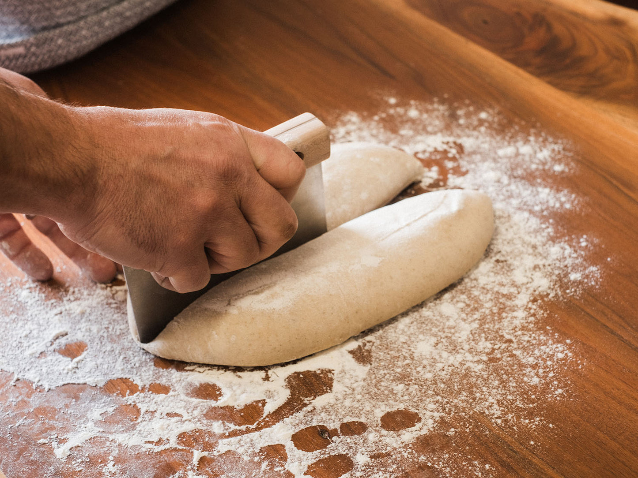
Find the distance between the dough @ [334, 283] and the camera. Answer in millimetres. ~464mm
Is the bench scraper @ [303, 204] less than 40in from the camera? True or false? true
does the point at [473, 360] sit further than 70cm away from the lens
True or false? false
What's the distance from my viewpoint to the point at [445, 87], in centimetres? ~62.7cm
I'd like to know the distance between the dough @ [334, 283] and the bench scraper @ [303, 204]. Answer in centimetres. ~5.1cm
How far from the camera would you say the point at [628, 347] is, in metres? ~0.471m
